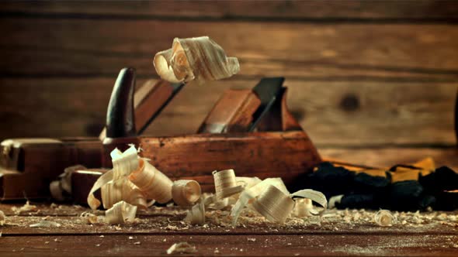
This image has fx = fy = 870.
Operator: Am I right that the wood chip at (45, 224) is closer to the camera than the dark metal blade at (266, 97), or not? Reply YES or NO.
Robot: YES
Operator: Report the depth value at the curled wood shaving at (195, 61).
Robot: 84.7 cm
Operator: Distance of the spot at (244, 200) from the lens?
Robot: 78.5 cm
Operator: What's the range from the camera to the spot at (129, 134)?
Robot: 92.7 cm
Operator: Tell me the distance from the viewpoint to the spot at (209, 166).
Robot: 94.6 cm
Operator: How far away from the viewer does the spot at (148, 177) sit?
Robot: 85.2 cm
